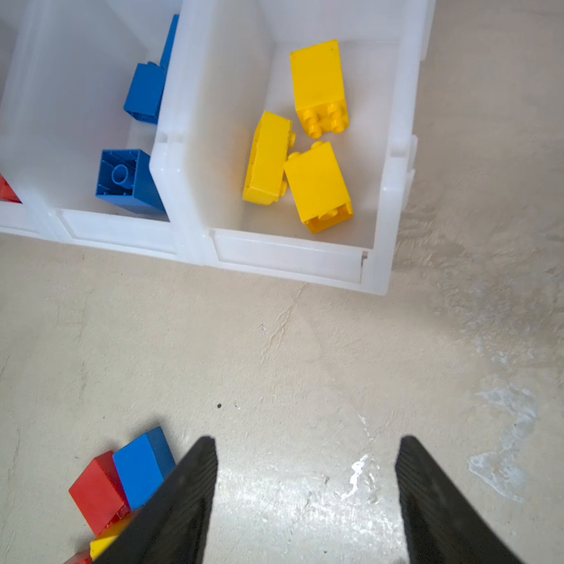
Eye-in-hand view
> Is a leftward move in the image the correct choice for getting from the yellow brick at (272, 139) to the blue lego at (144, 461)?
yes
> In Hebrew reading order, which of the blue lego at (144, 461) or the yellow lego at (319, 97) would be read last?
the blue lego
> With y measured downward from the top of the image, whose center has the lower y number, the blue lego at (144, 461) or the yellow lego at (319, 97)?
the yellow lego
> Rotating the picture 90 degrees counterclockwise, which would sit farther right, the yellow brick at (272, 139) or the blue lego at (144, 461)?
the blue lego
